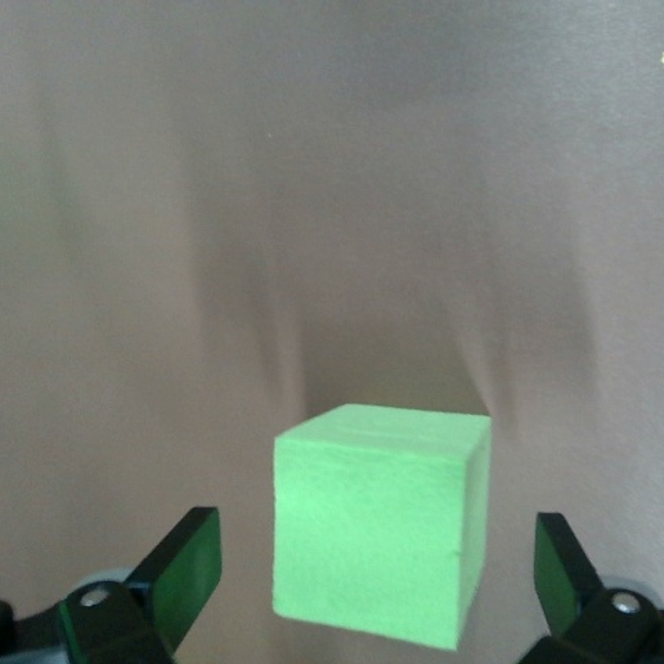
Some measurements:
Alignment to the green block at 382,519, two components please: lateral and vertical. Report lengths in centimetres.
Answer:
0.1 right / 0.9 up
